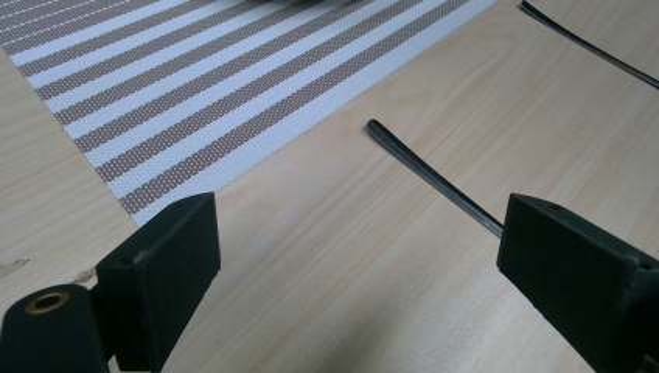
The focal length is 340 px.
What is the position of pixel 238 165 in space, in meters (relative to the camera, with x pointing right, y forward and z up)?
(-0.046, 0.171, 0.011)

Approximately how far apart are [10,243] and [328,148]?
14.7 centimetres

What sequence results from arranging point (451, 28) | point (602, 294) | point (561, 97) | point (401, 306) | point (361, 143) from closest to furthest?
point (602, 294) < point (401, 306) < point (361, 143) < point (561, 97) < point (451, 28)

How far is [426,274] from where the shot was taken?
15.2cm

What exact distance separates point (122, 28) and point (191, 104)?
0.083 meters

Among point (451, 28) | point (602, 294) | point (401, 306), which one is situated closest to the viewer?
point (602, 294)

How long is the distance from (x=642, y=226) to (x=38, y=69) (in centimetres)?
34.3

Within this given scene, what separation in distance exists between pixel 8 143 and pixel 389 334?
202 mm

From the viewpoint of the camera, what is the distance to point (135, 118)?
180 millimetres

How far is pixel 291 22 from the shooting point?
0.233 meters

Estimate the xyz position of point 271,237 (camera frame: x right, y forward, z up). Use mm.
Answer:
(-27, 154, -23)

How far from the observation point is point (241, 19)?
23.0cm

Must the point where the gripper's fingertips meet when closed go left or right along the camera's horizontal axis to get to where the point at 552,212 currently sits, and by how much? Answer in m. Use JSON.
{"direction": "right", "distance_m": 0.044}

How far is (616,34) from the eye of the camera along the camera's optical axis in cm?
26.5

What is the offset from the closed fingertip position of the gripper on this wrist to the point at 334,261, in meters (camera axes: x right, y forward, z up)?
(-0.007, 0.037, -0.026)

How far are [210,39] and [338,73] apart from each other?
8.6 cm

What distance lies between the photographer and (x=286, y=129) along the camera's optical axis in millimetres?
186

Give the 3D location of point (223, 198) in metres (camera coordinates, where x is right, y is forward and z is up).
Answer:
(-0.051, 0.161, -0.005)

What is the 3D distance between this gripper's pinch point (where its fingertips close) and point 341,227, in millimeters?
48

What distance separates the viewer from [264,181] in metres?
0.168

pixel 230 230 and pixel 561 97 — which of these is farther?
pixel 561 97

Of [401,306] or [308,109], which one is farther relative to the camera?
[308,109]

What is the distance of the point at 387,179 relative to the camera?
176 mm

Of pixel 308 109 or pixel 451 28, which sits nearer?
pixel 308 109

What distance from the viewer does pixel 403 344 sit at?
136mm

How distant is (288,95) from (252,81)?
24 mm

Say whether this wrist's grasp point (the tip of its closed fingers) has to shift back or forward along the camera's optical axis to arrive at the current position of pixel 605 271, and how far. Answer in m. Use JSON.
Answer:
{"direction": "back", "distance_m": 0.050}
